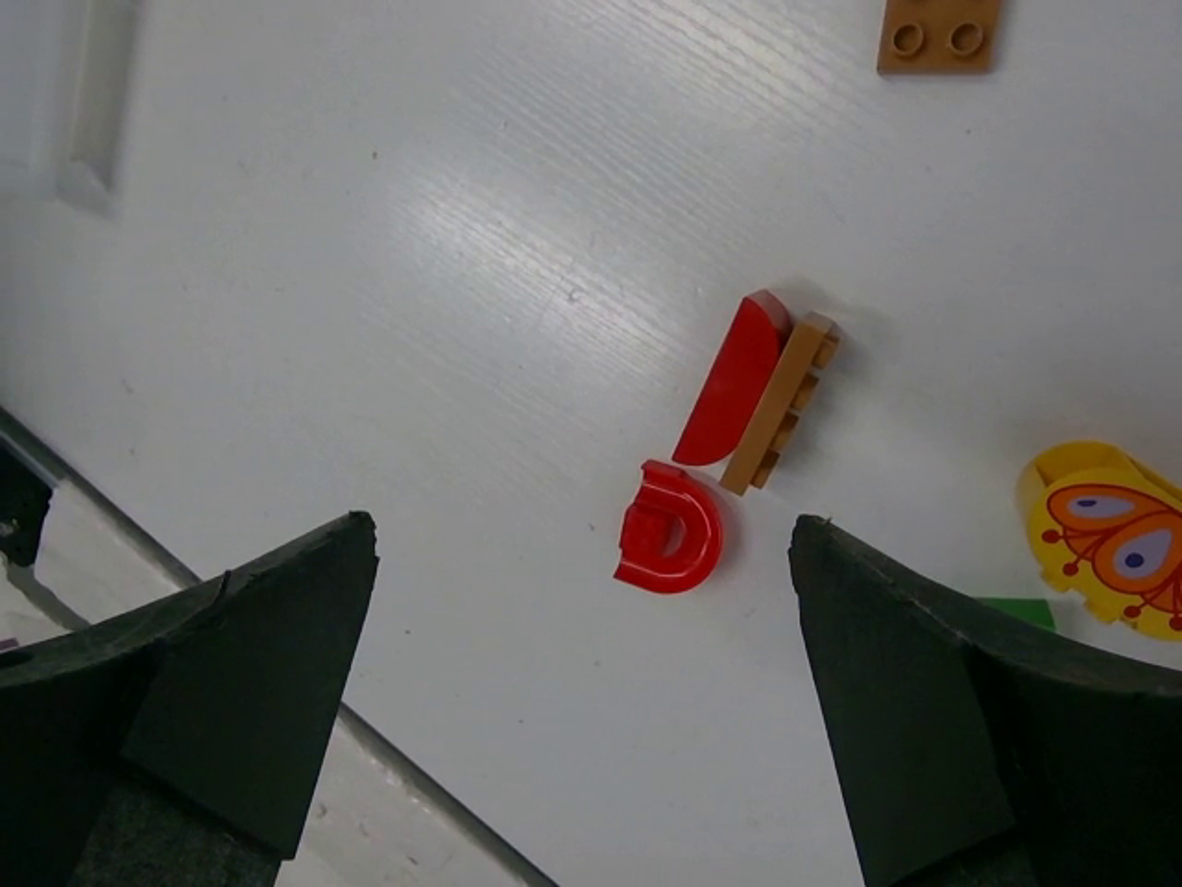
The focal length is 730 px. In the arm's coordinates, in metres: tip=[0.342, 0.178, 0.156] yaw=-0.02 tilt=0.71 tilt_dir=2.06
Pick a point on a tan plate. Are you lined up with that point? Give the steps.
Tan plate: pixel (785, 400)
Spot straight below the gripper: (719, 412)
Error right in the image ≈ 0.022 m
Error up in the image ≈ 0.006 m
Image right, in the arm's axes = (cos(yaw), sin(yaw)) = (cos(-0.02), sin(-0.02)) = (1.000, -0.020)
Image up, in the arm's axes = (-sin(yaw), cos(yaw)) = (0.020, 1.000)
Move = error right × image right + error up × image up = 0.022 × (1.000, -0.020) + 0.006 × (0.020, 1.000) = (0.022, 0.006) m
New position = tip + move = (0.342, 0.178) + (0.022, 0.006) = (0.364, 0.184) m
Distance to move = √(0.022² + 0.006²) = 0.023 m
Lined up (within 0.02 m)? 0.023 ≥ 0.02, so no
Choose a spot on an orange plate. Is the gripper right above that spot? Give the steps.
Orange plate: pixel (940, 34)
Spot straight below the gripper: (719, 412)
Error right in the image ≈ 0.058 m
Error up in the image ≈ 0.117 m
Image right, in the arm's axes = (cos(yaw), sin(yaw)) = (cos(-0.02), sin(-0.02)) = (1.000, -0.020)
Image up, in the arm's axes = (-sin(yaw), cos(yaw)) = (0.020, 1.000)
Move = error right × image right + error up × image up = 0.058 × (1.000, -0.020) + 0.117 × (0.020, 1.000) = (0.060, 0.116) m
New position = tip + move = (0.342, 0.178) + (0.060, 0.116) = (0.402, 0.294) m
Distance to move = √(0.060² + 0.116²) = 0.131 m
Lined up (within 0.02 m)? 0.131 ≥ 0.02, so no
